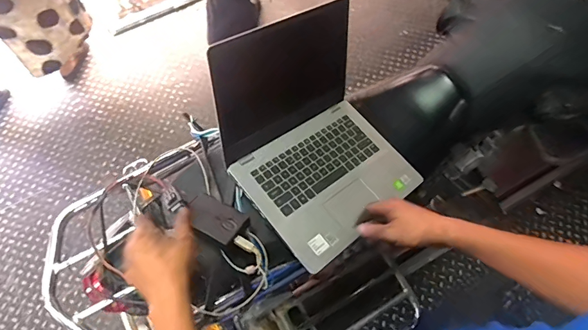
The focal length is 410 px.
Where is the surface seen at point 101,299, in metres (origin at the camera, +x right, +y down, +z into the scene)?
(-0.325, 0.226, 0.687)

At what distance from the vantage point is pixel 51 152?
5.793 ft

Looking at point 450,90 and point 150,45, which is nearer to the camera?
point 450,90

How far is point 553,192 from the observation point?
68.94 inches

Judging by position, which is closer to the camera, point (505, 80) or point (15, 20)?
point (505, 80)

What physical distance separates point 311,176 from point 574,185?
150.6cm

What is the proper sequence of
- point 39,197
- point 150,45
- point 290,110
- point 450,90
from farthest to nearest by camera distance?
point 150,45 → point 39,197 → point 450,90 → point 290,110

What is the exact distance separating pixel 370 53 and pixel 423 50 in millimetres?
272

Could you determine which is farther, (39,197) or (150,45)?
(150,45)

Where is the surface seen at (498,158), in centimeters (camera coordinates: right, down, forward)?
(83.0, -2.8, 170.4)

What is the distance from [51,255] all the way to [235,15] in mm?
1132

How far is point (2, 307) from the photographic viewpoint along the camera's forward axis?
1547 millimetres

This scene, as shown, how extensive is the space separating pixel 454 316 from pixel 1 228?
1.82m

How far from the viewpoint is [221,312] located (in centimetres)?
67.5

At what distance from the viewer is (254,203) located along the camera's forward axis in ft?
2.39

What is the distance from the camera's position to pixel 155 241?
550 millimetres

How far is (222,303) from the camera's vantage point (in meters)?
0.68

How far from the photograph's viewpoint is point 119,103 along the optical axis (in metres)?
1.87

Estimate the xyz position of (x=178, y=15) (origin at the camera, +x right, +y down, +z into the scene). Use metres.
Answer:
(-0.598, -0.777, 2.062)

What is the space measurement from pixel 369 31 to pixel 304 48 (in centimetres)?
154.5

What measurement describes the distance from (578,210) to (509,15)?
1.23m

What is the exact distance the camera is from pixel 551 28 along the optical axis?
0.82 meters

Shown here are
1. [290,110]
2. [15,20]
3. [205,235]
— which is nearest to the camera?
[205,235]
